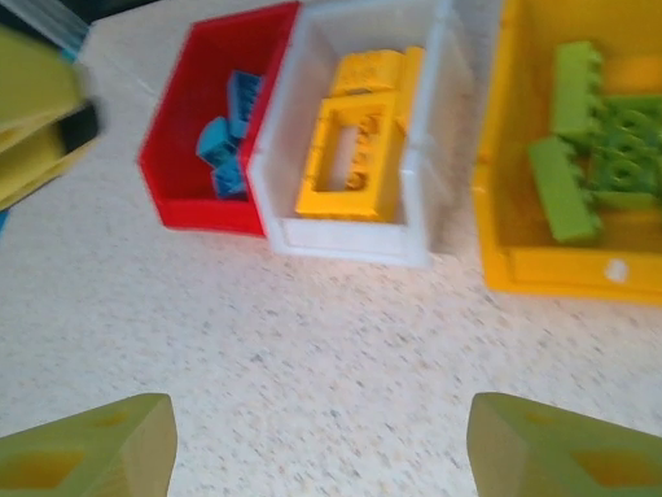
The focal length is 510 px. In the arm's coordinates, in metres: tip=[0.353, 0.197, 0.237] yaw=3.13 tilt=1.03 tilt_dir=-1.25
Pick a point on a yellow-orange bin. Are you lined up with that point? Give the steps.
Yellow-orange bin: at (643, 3)
Spot straight below the gripper: (523, 468)
Gap right in the image ≈ 0.116 m
Gap up in the image ≈ 0.228 m
Image right, in the arm's axes = (cos(yaw), sin(yaw)) = (cos(3.13), sin(3.13)) = (-1.000, 0.012)
Image up, in the arm's axes = (-sin(yaw), cos(yaw)) = (-0.012, -1.000)
Move = gap right × image right + gap up × image up = 0.116 × (-1.000, 0.012) + 0.228 × (-0.012, -1.000) = (-0.119, -0.227) m
Goal = tip + move = (0.353, 0.197) + (-0.119, -0.227) = (0.234, -0.030) m
Length of the move = √((-0.119)² + (-0.227)²) = 0.256 m
Lined up (within 0.02 m)? 0.256 ≥ 0.02, so no
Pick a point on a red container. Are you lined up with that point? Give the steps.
Red container: at (246, 42)
Spot straight below the gripper: (523, 468)
Gap right in the image ≈ -0.157 m
Gap up in the image ≈ 0.338 m
Image right, in the arm's axes = (cos(yaw), sin(yaw)) = (cos(3.13), sin(3.13)) = (-1.000, 0.012)
Image up, in the arm's axes = (-sin(yaw), cos(yaw)) = (-0.012, -1.000)
Move = gap right × image right + gap up × image up = -0.157 × (-1.000, 0.012) + 0.338 × (-0.012, -1.000) = (0.153, -0.340) m
Goal = tip + move = (0.353, 0.197) + (0.153, -0.340) = (0.506, -0.143) m
Length of the move = √(0.153² + (-0.340)²) = 0.373 m
Lined up (within 0.02 m)? 0.373 ≥ 0.02, so no
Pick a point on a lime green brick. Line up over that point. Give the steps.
Lime green brick: at (560, 178)
Spot straight below the gripper: (523, 468)
Gap right in the image ≈ 0.052 m
Gap up in the image ≈ 0.144 m
Image right, in the arm's axes = (cos(yaw), sin(yaw)) = (cos(3.13), sin(3.13)) = (-1.000, 0.012)
Image up, in the arm's axes = (-sin(yaw), cos(yaw)) = (-0.012, -1.000)
Move = gap right × image right + gap up × image up = 0.052 × (-1.000, 0.012) + 0.144 × (-0.012, -1.000) = (-0.054, -0.143) m
Goal = tip + move = (0.353, 0.197) + (-0.054, -0.143) = (0.299, 0.054) m
Length of the move = √((-0.054)² + (-0.143)²) = 0.153 m
Already lined up (within 0.02 m)? 0.153 ≥ 0.02, so no
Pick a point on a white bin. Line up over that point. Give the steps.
White bin: at (404, 17)
Spot straight below the gripper: (523, 468)
Gap right in the image ≈ -0.015 m
Gap up in the image ≈ 0.281 m
Image right, in the arm's axes = (cos(yaw), sin(yaw)) = (cos(3.13), sin(3.13)) = (-1.000, 0.012)
Image up, in the arm's axes = (-sin(yaw), cos(yaw)) = (-0.012, -1.000)
Move = gap right × image right + gap up × image up = -0.015 × (-1.000, 0.012) + 0.281 × (-0.012, -1.000) = (0.012, -0.281) m
Goal = tip + move = (0.353, 0.197) + (0.012, -0.281) = (0.365, -0.084) m
Length of the move = √(0.012² + (-0.281)²) = 0.281 m
Already lined up (within 0.02 m)? 0.281 ≥ 0.02, so no
